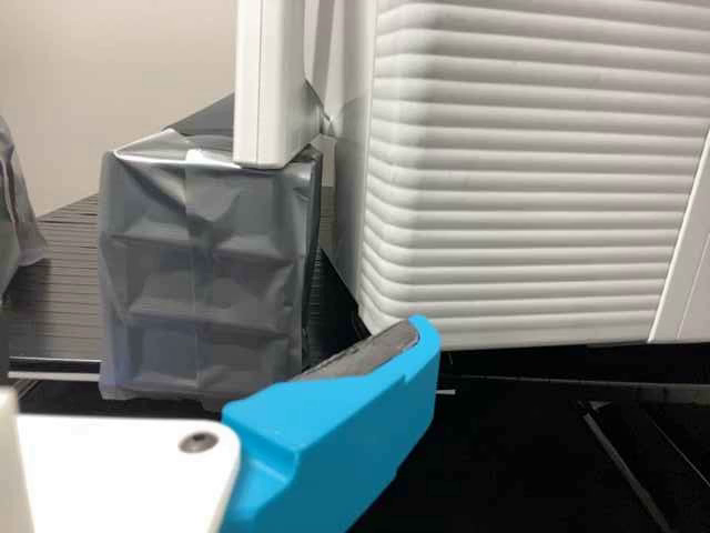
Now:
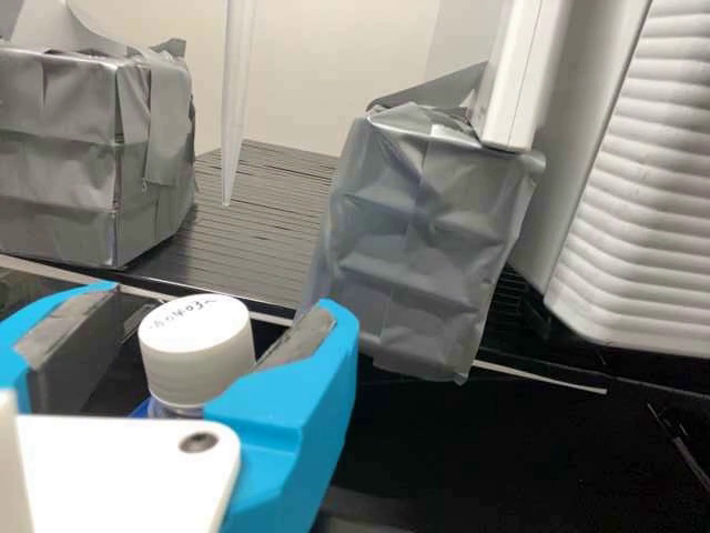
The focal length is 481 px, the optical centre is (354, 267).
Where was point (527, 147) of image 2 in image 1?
[279, 162]
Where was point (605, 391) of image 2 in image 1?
[453, 391]
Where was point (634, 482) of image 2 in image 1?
[541, 471]
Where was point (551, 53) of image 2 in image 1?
[283, 64]
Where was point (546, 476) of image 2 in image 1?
[451, 482]
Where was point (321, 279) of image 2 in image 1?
[116, 329]
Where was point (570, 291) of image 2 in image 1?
[369, 301]
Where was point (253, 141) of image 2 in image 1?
hidden
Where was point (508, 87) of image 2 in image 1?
[246, 103]
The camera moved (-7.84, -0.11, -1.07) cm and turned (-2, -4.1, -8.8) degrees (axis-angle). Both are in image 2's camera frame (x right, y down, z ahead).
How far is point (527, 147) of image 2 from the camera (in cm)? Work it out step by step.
Match in image 1: (279, 162)
Lens distortion: small
Corrected for the turn = (279, 162) rotated by (2, 4.1, 8.8) degrees = (331, 138)
Shift in x = 331 - 527 = -196 px
Pixels from centre = 331 - 354 = -23 px
Depth = (focal length * move right - pixels from centre * move ahead) / shift = (481 * (-7.84) - (-23) * (-1.07)) / (-196) = (-3771.04 - 24.61) / (-196) = -3795.65 / (-196) = 19.4 cm
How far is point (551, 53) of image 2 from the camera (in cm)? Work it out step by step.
Match in image 1: (283, 64)
Lens distortion: small
Corrected for the turn = (283, 64) rotated by (2, 4.1, 8.8) degrees = (350, 39)
Shift in x = 350 - 551 = -201 px
Pixels from centre = 350 - 354 = -4 px
Depth = (focal length * move right - pixels from centre * move ahead) / shift = (481 * (-7.84) - (-4) * (-1.07)) / (-201) = (-3771.04 - 4.28) / (-201) = -3775.32 / (-201) = 18.8 cm
